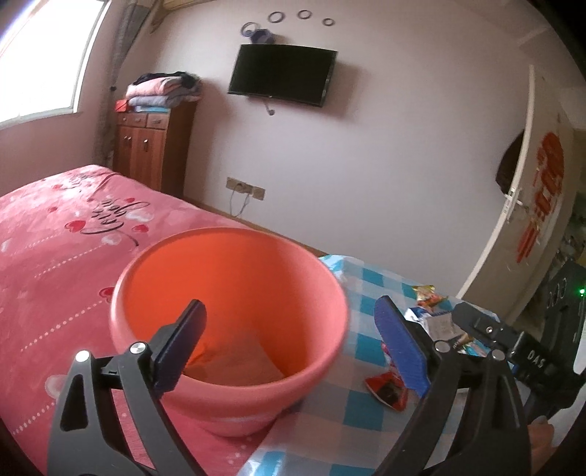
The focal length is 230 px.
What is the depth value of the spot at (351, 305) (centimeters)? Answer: The distance from the camera to the spot at (351, 305) comes out to 39.8 cm.
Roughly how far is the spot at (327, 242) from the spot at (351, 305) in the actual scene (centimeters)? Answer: The spot at (351, 305) lies at a distance from the spot at (327, 242) of about 124.9 cm.
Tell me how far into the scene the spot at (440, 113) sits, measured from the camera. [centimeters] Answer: The camera depth at the spot at (440, 113) is 102.5 cm.
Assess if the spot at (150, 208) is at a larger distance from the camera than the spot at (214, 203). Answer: No
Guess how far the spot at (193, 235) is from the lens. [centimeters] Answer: In camera coordinates, the spot at (193, 235) has a depth of 25.1 cm.
